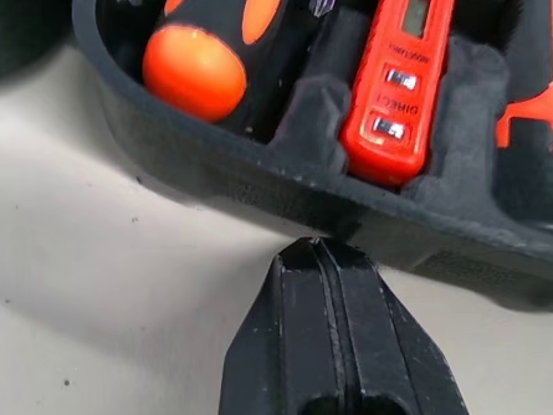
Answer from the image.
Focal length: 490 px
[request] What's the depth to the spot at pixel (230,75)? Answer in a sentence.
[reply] The spot at pixel (230,75) sits about 9 cm away.
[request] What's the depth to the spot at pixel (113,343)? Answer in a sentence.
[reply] The spot at pixel (113,343) sits about 9 cm away.
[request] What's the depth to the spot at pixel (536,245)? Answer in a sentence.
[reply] The spot at pixel (536,245) sits about 8 cm away.
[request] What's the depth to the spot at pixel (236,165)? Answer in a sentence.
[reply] The spot at pixel (236,165) sits about 8 cm away.
